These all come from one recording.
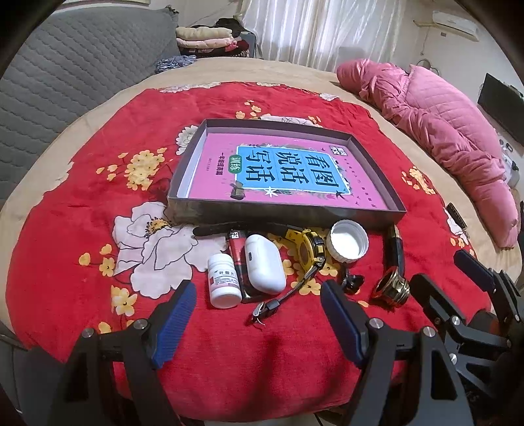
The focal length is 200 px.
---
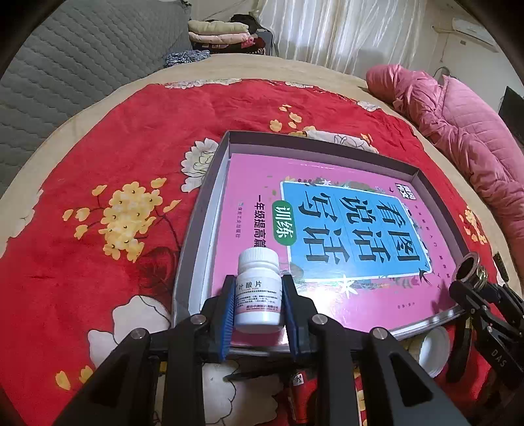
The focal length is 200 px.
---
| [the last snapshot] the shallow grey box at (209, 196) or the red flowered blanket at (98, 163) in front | shallow grey box |
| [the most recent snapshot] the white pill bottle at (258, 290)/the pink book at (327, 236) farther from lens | pink book |
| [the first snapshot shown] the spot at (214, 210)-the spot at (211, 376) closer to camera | spot at (211, 376) |
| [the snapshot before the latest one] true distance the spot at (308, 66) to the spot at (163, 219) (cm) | 294 |
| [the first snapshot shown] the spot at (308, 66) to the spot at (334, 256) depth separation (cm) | 179 |
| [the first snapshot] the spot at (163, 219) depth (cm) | 21 |
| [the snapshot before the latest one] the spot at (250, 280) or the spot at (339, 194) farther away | spot at (339, 194) |
